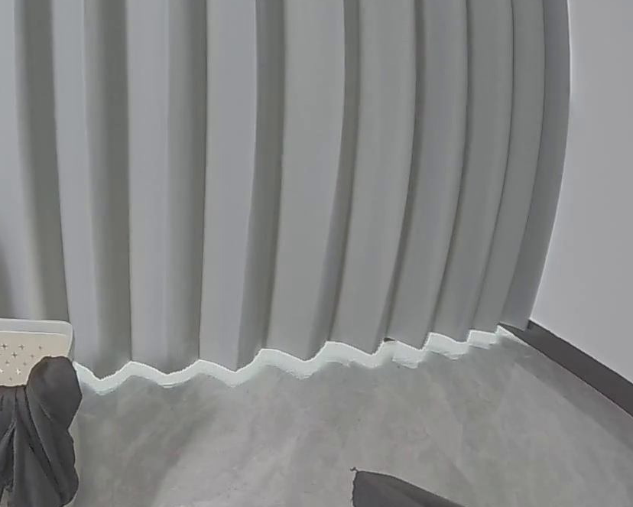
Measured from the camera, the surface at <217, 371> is 1180 mm away.
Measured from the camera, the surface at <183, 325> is 1094 mm away.
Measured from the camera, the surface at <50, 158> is 848 mm away.
